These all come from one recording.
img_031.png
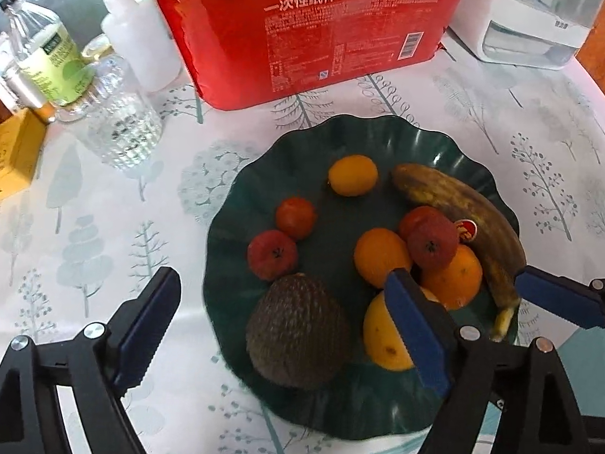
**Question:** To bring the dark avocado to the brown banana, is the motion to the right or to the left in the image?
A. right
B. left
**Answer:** A. right

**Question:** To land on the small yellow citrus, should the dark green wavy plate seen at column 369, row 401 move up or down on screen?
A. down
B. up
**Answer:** B. up

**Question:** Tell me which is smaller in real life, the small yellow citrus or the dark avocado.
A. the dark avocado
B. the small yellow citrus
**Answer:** B. the small yellow citrus

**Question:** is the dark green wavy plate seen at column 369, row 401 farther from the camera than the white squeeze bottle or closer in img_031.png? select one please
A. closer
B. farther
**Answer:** A. closer

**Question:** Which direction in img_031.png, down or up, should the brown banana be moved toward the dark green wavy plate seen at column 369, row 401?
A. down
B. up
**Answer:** A. down

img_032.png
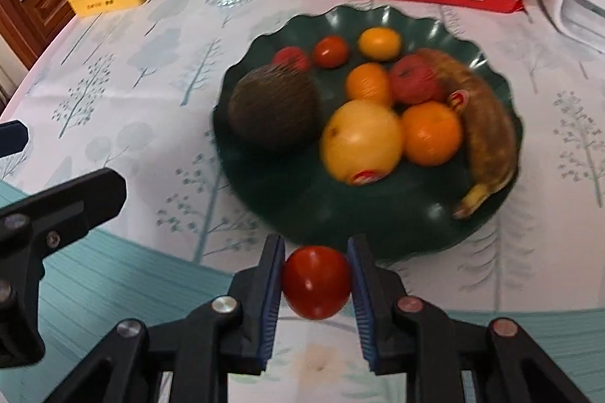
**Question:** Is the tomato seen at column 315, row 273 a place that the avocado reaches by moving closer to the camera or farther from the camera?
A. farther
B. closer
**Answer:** B. closer

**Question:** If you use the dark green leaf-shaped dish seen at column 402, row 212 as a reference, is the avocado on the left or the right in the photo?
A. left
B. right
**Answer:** A. left

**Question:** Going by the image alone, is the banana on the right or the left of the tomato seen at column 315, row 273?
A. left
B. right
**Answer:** B. right

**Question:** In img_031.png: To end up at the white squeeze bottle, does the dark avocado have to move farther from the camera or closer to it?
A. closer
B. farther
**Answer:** B. farther

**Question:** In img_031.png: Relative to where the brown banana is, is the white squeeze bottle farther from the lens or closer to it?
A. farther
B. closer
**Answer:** A. farther

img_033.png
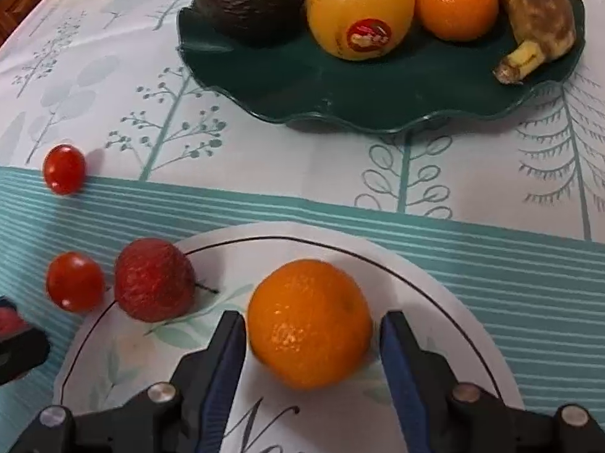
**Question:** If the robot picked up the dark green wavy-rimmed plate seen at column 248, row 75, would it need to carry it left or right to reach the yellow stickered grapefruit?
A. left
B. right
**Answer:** B. right

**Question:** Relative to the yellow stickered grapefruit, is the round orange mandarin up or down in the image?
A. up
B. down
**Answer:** B. down

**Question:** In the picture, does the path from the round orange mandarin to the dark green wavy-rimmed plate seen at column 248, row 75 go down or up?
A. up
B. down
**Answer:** A. up

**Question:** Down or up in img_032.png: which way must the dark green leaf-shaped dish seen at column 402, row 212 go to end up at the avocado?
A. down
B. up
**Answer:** B. up

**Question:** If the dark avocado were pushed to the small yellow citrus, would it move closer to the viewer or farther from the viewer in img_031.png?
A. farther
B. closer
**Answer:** A. farther

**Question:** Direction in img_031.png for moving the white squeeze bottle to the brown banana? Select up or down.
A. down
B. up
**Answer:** A. down

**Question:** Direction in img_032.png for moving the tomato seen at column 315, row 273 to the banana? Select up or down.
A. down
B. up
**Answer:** B. up

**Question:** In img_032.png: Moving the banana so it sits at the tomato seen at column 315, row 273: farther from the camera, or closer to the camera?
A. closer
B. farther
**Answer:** A. closer

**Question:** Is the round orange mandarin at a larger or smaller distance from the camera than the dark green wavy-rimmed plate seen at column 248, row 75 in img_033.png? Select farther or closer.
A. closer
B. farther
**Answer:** A. closer

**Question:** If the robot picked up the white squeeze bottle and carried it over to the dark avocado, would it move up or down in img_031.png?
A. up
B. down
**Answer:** B. down

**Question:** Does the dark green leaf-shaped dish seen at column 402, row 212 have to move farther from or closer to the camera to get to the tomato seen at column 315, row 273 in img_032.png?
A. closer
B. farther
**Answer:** A. closer

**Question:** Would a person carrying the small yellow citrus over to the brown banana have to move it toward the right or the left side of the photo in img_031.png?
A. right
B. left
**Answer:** A. right

